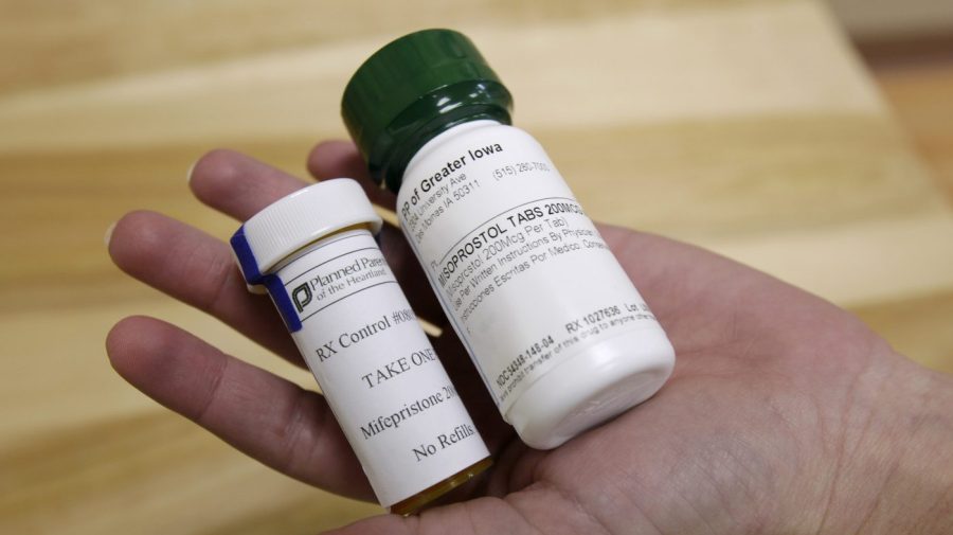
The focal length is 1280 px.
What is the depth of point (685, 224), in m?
0.327
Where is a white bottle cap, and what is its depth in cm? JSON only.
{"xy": [300, 224], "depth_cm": 23.7}
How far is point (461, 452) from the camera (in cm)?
23.3
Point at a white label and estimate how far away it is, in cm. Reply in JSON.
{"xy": [511, 255], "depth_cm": 23.2}
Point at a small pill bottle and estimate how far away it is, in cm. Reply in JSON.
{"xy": [503, 239], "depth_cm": 23.3}
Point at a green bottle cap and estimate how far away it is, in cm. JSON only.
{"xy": [417, 97], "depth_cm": 24.2}
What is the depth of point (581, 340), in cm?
22.6
